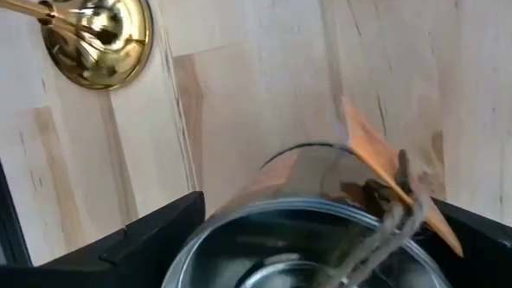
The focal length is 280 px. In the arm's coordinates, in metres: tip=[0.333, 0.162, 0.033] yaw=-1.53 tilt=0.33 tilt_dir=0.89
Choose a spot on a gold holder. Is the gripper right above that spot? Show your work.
Gold holder: pixel (97, 28)
Going straight down, the gripper lands at: (309, 201)
Gap right in the image ≈ -0.117 m
Gap up in the image ≈ 0.078 m
Image right, in the arm's axes = (cos(yaw), sin(yaw)) = (cos(-1.53), sin(-1.53)) = (0.041, -0.999)
Image up, in the arm's axes = (-sin(yaw), cos(yaw)) = (0.999, 0.041)
Move = gap right × image right + gap up × image up = -0.117 × (0.041, -0.999) + 0.078 × (0.999, 0.041) = (0.073, 0.120) m
New position = tip + move = (0.333, 0.162) + (0.073, 0.120) = (0.406, 0.282) m
Distance to move = √(0.073² + 0.120²) = 0.140 m
Lined up (within 0.02 m)? 0.140 ≥ 0.02, so no
